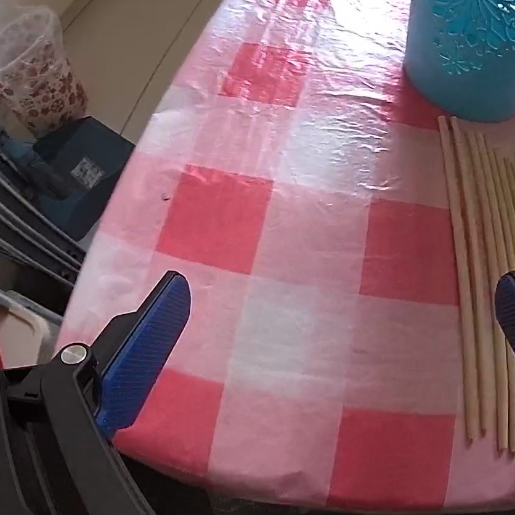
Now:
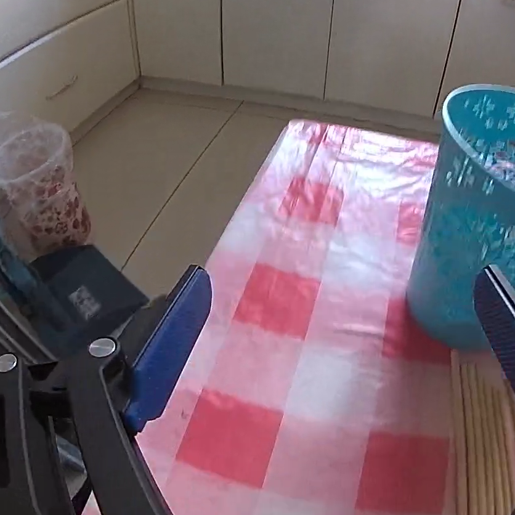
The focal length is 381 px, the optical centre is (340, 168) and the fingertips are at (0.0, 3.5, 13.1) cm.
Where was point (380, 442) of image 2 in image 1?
[384, 209]
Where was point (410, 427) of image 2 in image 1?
[417, 195]
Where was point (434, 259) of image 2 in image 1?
out of view
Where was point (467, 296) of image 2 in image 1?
[465, 36]
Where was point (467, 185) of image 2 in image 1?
out of view
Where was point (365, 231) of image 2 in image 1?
[357, 12]
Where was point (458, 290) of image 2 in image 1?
[455, 32]
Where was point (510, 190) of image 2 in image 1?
out of view
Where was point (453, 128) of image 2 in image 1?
out of view
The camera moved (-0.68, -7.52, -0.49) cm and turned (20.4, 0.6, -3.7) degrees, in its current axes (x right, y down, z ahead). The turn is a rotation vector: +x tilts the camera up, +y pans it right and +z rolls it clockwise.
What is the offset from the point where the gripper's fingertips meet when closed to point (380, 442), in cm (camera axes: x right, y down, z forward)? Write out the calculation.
Match in image 1: (384, 209)
Lens distortion: too large to triangulate
Depth ~ 19.3 cm
Right of the camera ~ 2.5 cm
Down from the camera ~ 17.2 cm
From the fingertips = (right, down, depth) - fingertips = (2.5, 17.2, 19.3) - (0.0, 3.5, 13.1) = (2.5, 13.7, 6.2) cm
Would the fingertips close on that exact spot? no
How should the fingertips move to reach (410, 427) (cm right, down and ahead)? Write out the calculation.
Match in image 1: (417, 195)
Lens distortion: too large to triangulate
Depth ~ 20.2 cm
Right of the camera ~ 4.5 cm
Down from the camera ~ 16.8 cm
From the fingertips = (right, down, depth) - fingertips = (4.5, 16.8, 20.2) - (0.0, 3.5, 13.1) = (4.5, 13.3, 7.1) cm
Would the fingertips close on that exact spot? no
